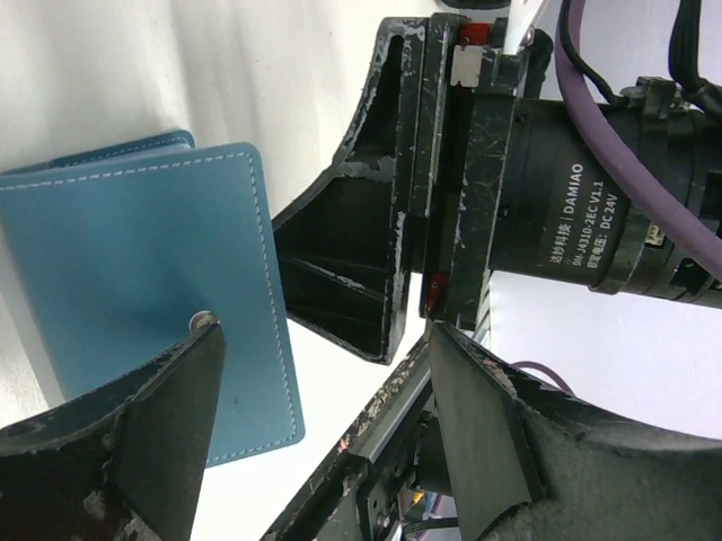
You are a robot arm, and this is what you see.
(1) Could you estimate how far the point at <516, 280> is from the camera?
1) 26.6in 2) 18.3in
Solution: 1) 26.6in
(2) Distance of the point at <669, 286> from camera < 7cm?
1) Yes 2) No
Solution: 2) No
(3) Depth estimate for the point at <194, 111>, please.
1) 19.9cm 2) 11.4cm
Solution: 1) 19.9cm
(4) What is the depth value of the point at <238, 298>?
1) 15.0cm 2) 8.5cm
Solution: 1) 15.0cm
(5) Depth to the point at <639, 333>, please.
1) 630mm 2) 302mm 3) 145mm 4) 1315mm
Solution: 1) 630mm
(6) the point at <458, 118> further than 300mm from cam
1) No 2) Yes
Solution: 1) No
